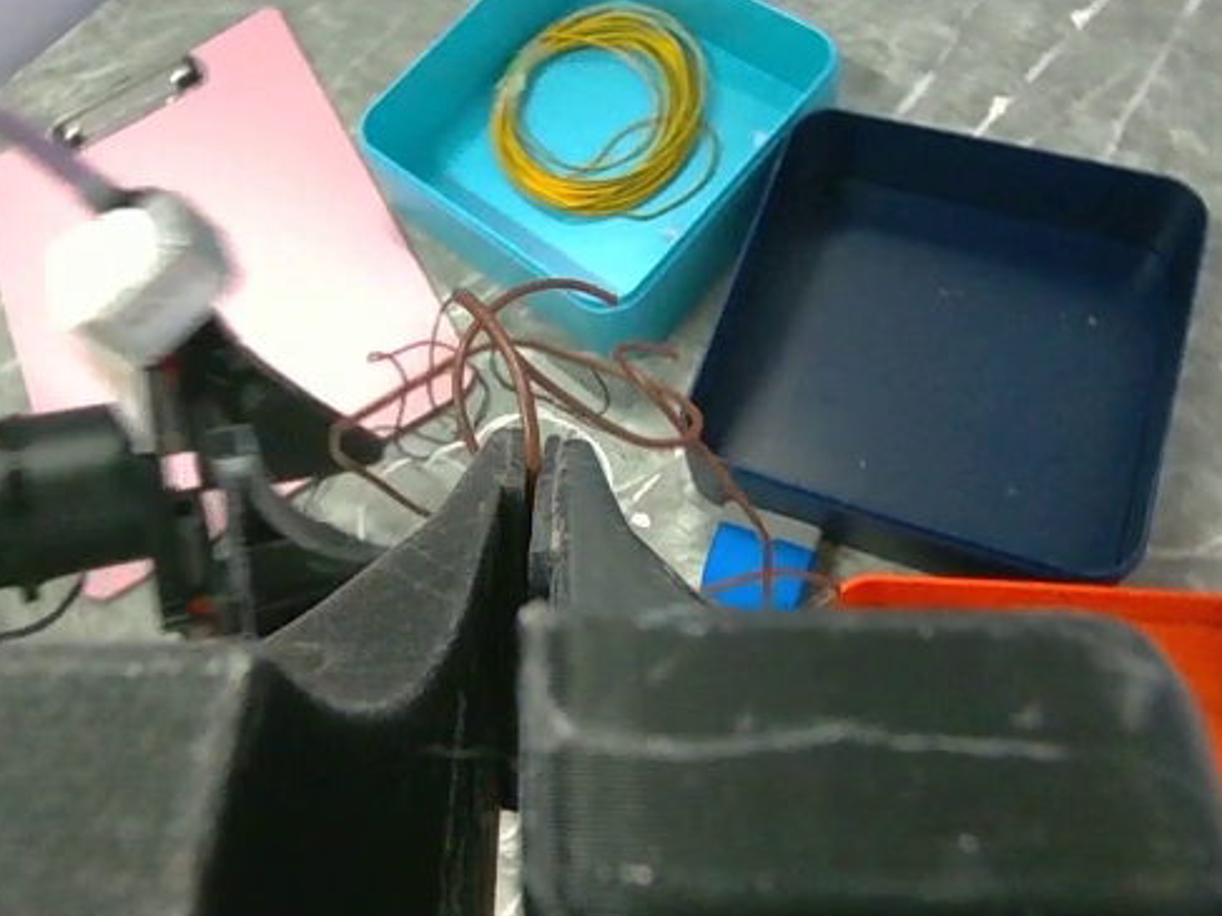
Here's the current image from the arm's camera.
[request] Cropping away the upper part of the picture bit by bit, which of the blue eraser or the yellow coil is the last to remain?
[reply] The blue eraser
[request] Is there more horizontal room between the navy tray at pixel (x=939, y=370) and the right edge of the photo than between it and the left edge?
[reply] No
